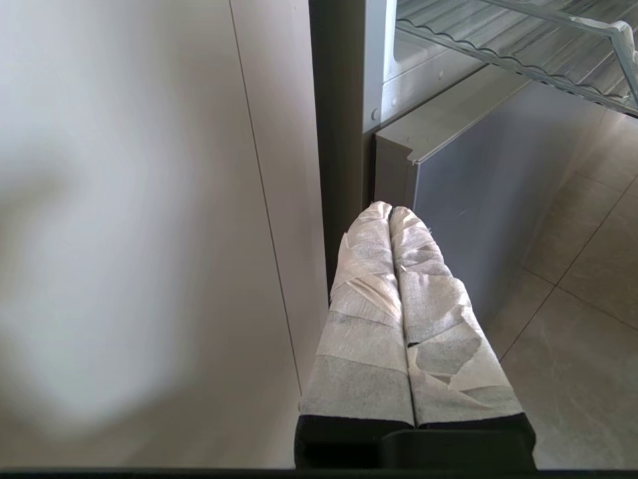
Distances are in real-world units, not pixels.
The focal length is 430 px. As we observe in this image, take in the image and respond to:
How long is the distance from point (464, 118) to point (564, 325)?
0.968 metres

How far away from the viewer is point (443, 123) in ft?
1.365

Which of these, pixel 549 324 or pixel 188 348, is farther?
pixel 549 324

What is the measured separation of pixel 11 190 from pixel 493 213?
0.562 metres

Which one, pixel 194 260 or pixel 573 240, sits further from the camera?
pixel 573 240

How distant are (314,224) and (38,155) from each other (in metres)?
0.271

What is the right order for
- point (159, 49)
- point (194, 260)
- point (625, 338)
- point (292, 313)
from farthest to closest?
1. point (625, 338)
2. point (292, 313)
3. point (194, 260)
4. point (159, 49)

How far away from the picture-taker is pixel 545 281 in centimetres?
124.9

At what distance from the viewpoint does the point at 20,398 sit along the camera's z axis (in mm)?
314

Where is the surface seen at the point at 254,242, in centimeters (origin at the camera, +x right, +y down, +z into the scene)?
(-6.0, 0.3, 41.1)

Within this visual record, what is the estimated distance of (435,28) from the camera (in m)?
0.443

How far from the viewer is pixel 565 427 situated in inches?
38.22

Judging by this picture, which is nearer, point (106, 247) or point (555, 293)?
point (106, 247)

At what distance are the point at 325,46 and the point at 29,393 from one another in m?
0.349

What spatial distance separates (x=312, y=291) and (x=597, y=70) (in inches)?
14.75

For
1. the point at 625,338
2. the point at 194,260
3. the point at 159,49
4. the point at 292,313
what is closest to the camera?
the point at 159,49

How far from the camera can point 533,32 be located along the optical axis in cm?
43.3

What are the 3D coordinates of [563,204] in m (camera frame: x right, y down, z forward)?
(0.845, -0.121, 1.447)

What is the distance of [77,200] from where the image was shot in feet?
0.898

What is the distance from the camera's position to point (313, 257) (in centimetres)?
49.9

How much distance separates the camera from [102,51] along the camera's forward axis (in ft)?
0.796

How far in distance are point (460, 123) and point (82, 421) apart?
42.4 centimetres

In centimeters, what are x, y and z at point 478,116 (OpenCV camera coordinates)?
(16.0, -12.4, 42.6)
